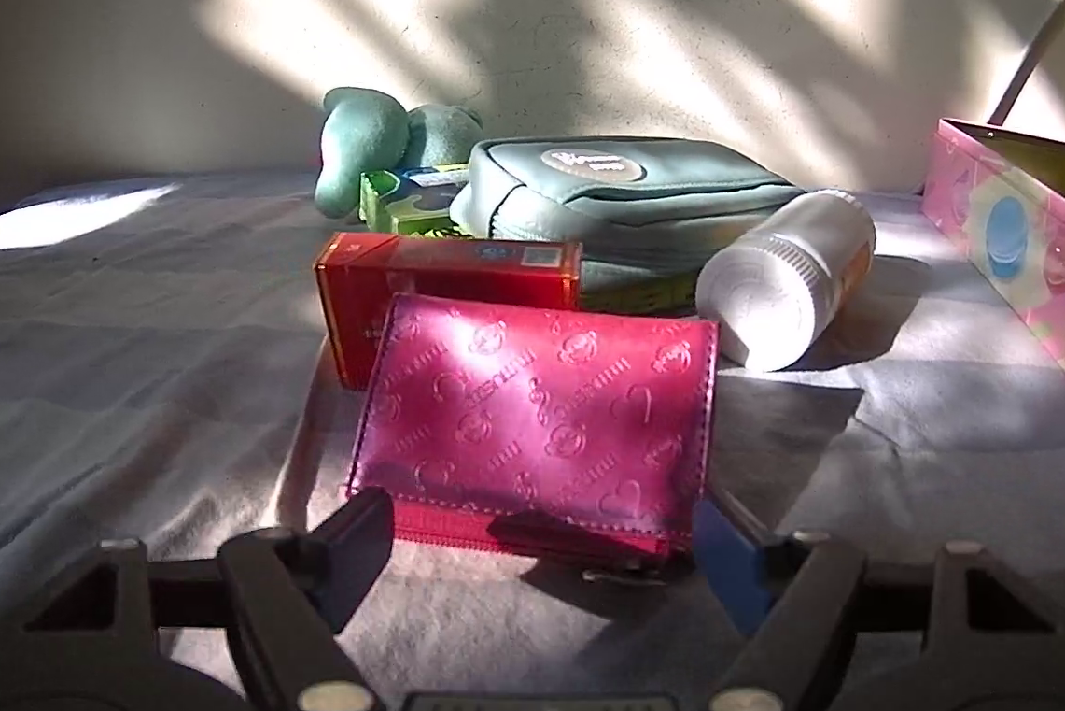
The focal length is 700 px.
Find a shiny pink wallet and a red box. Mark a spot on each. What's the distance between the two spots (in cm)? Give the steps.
Shiny pink wallet: pixel (547, 419), depth ≈ 18.8 cm
Red box: pixel (445, 280), depth ≈ 21.8 cm
Offset across the image ≈ 5.1 cm
Depth offset = 21.8 - 18.8 = 3.0 cm
Distance = √(offset across the image² + depth offset²) = √(5.1² + 3.0²) = 5.9 cm
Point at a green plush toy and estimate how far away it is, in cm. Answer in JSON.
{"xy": [370, 139], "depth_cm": 37.9}
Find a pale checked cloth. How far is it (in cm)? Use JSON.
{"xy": [44, 392], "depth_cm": 24.4}
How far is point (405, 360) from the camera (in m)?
0.198
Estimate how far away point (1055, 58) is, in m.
0.410
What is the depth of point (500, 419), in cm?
19.0
